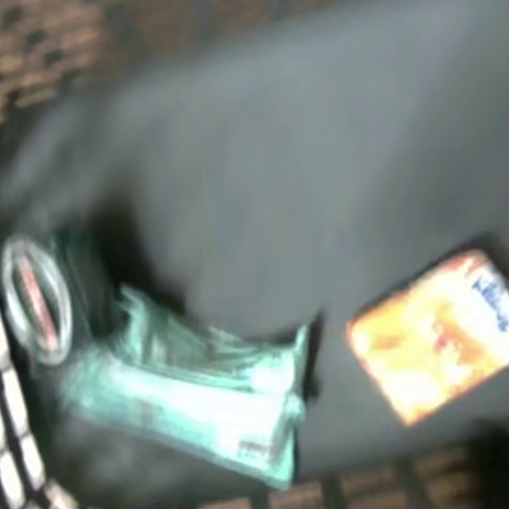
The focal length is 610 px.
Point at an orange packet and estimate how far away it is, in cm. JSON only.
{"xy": [446, 332], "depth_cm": 28.9}
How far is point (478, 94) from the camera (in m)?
0.310
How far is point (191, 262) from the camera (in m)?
0.326
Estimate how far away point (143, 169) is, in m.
0.328
